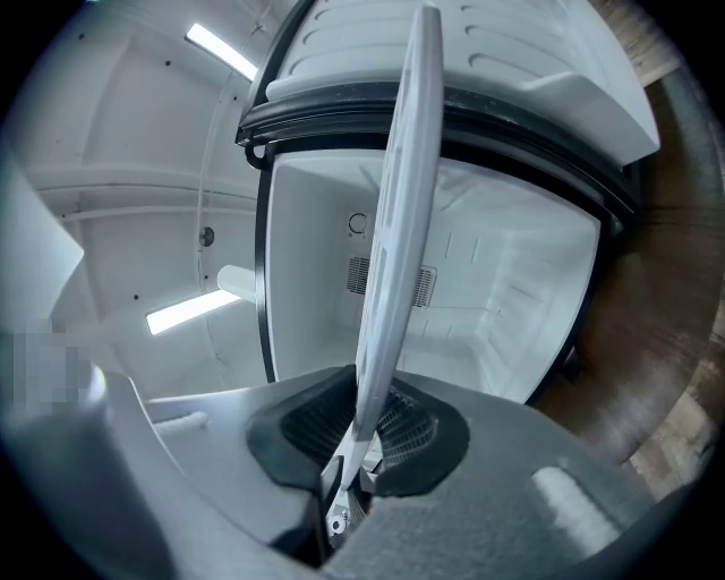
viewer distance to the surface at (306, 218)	24.5 cm.
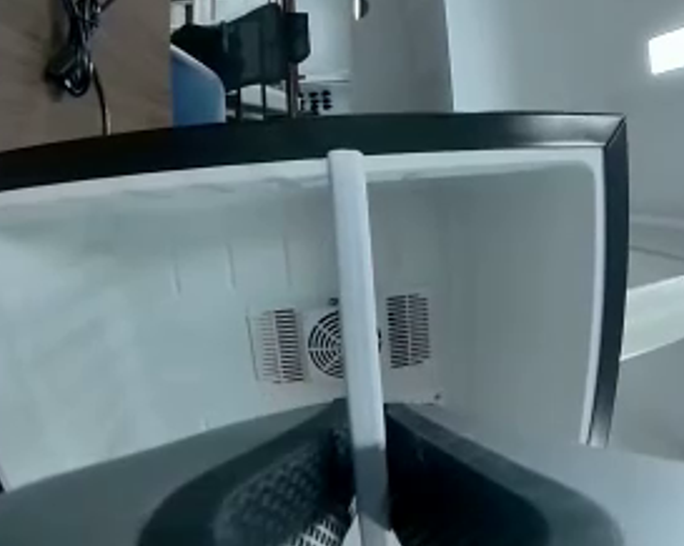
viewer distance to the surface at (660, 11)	156.1 cm.
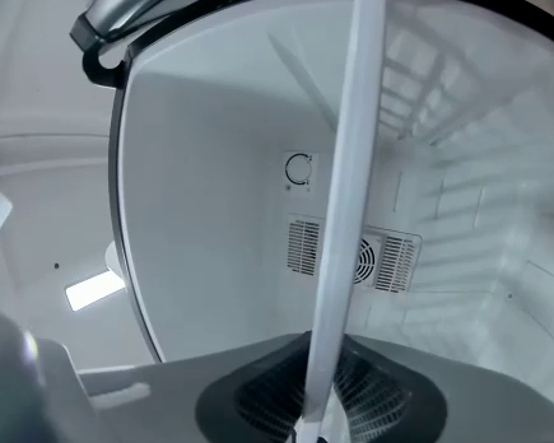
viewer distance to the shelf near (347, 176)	5.9 cm.
